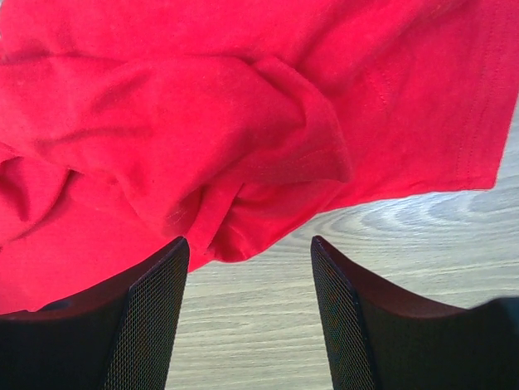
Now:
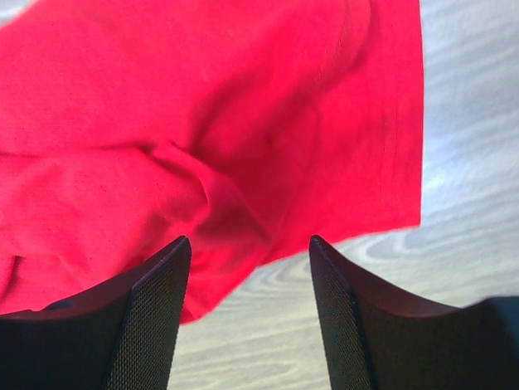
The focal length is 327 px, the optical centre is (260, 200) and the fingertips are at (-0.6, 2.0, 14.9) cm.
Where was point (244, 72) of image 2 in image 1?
out of view
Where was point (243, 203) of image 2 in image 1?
[338, 133]
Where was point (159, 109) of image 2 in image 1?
[271, 18]
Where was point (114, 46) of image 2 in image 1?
out of view
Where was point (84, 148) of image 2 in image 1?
[176, 55]
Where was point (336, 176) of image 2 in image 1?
[416, 125]
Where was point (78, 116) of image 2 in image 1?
[173, 20]
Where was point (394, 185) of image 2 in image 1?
[474, 144]
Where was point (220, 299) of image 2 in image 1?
[271, 242]
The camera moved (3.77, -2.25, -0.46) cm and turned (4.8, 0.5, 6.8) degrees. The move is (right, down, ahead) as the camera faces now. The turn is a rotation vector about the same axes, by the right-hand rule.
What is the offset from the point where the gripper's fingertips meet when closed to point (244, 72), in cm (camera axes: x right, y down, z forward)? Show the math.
Same point in image 1: out of view, so can't triangulate
Estimated depth ≈ 13.4 cm
Right of the camera = (x − centre x) × depth ÷ focal length = (244 − 260) × 13.4 ÷ 327 = -0.7 cm
Down from the camera = (y − centre y) × depth ÷ focal length = (72 − 200) × 13.4 ÷ 327 = -5.2 cm
Offset = (right, down, depth) − fingertips = (-0.7, -5.2, 13.4) − (-0.6, 2.0, 14.9) = (-0.1, -7.2, -1.5) cm
Between the fingers? no
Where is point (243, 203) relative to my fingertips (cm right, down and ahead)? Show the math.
Same point in image 1: (338, 133)
Lens distortion: small
With the camera's turn undone = (338, 133) rotated by (-4.8, -0.5, -6.8) degrees = (327, 153)
Shift in x = 327 − 243 = 84 px
Pixels from centre = 327 − 260 = 67 px
Depth = (focal length × move right − pixels from centre × move ahead) ÷ shift = (327 × 3.77 − 67 × (-0.46)) ÷ 84 = (1232.79 − (-30.82)) ÷ 84 = 1263.61 ÷ 84 = 15.0 cm
Right of the camera = (x − centre x) × depth ÷ focal length = (243 − 260) × 15.0 ÷ 327 = -0.8 cm
Down from the camera = (y − centre y) × depth ÷ focal length = (203 − 200) × 15.0 ÷ 327 = 0.1 cm
Offset = (right, down, depth) − fingertips = (-0.8, 0.1, 15.0) − (-0.6, 2.0, 14.9) = (-0.2, -1.9, 0.1) cm
Between the fingers? maybe
